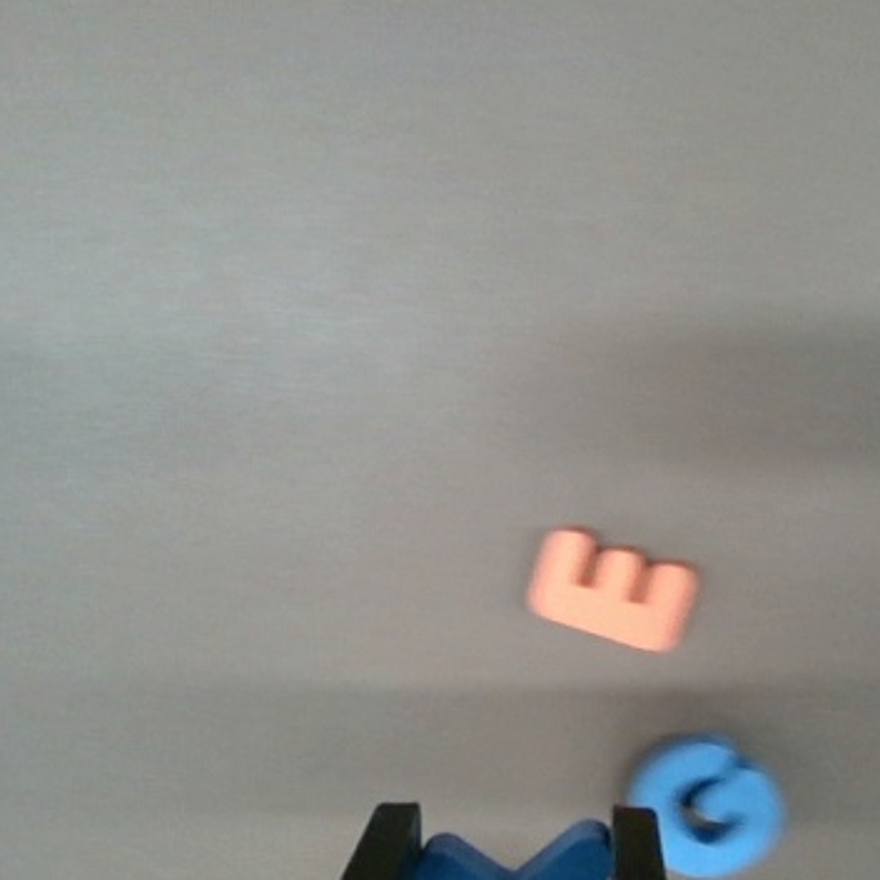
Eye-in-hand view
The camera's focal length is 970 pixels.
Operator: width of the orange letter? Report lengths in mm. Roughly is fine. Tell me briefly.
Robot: Close to 20 millimetres.
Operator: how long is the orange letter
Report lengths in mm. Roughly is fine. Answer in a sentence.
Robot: It measures roughly 35 millimetres.
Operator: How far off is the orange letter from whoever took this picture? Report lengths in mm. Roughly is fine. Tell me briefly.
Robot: Roughly 214 millimetres from the viewpoint.
